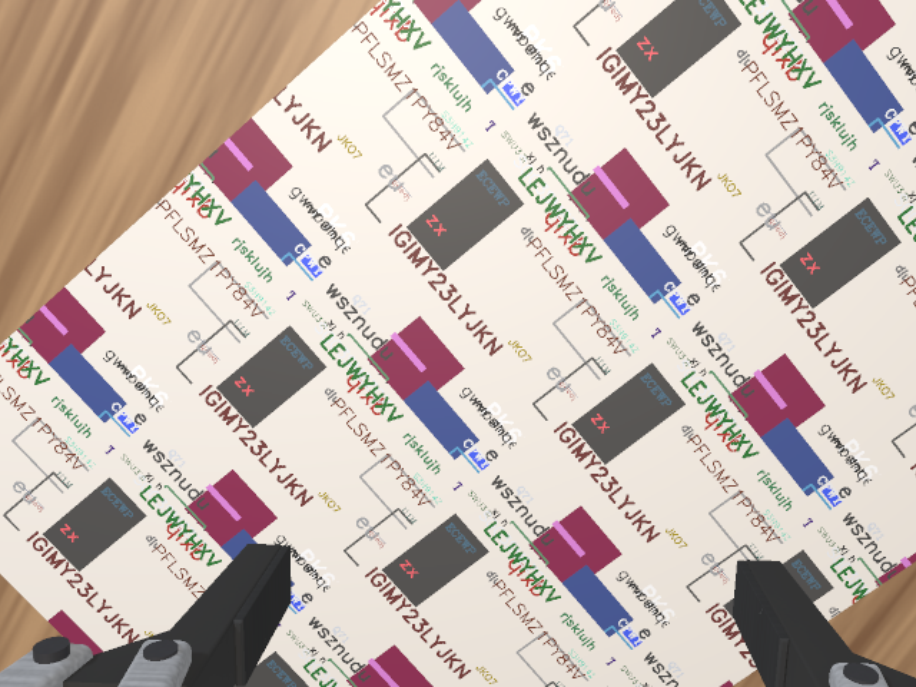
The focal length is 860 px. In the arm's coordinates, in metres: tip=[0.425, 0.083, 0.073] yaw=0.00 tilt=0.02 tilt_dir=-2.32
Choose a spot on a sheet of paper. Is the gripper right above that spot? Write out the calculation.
Sheet of paper: at (548, 347)
Going straight down, the gripper lands at: (521, 439)
Error right in the image ≈ 0.007 m
Error up in the image ≈ 0.027 m
Image right, in the arm's axes = (cos(yaw), sin(yaw)) = (cos(0.00), sin(0.00)) = (1.000, 0.000)
Image up, in the arm's axes = (-sin(yaw), cos(yaw)) = (0.000, 1.000)
Move = error right × image right + error up × image up = 0.007 × (1.000, 0.000) + 0.027 × (0.000, 1.000) = (0.007, 0.027) m
Target = tip + move = (0.425, 0.083) + (0.007, 0.027) = (0.432, 0.110) m
Length of the move = √(0.007² + 0.027²) = 0.028 m
Lined up (within 0.02 m)? 0.028 ≥ 0.02, so no
